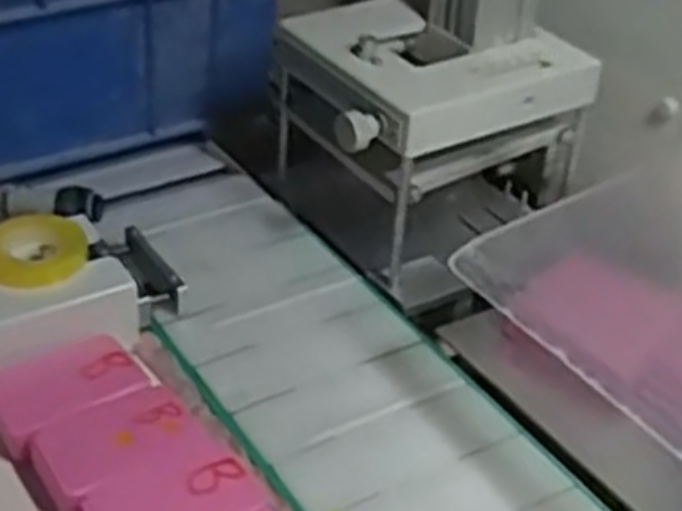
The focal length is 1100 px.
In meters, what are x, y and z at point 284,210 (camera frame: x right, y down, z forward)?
(-0.034, -0.027, 0.660)

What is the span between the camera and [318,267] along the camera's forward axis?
0.62m

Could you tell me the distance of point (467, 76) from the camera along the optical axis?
1.929ft

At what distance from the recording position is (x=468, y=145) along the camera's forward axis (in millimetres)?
593

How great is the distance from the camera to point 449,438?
1.670 ft

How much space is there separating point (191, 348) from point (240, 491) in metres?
0.12

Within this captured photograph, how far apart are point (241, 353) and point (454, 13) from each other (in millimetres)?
224

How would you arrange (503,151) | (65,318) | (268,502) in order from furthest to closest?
1. (503,151)
2. (65,318)
3. (268,502)

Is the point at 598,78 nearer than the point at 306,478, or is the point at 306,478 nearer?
the point at 306,478

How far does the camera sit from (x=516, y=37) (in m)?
0.63

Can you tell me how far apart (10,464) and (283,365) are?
14.0cm

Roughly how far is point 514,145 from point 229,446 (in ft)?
0.80

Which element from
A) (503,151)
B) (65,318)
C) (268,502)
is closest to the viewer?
(268,502)

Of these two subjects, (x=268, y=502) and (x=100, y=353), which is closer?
(x=268, y=502)

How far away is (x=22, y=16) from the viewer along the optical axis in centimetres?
63.4

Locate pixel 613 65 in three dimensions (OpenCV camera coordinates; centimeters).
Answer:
(15.1, -10.5, 62.8)

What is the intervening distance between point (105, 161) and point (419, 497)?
354mm

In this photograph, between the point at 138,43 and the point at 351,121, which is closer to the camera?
the point at 351,121

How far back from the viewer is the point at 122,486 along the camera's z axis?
0.46 m

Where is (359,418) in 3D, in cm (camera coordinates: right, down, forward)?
(0.8, 7.7, 51.7)

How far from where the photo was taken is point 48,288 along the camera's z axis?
1.736 ft

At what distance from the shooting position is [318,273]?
612mm

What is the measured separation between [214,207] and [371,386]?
18.8 cm
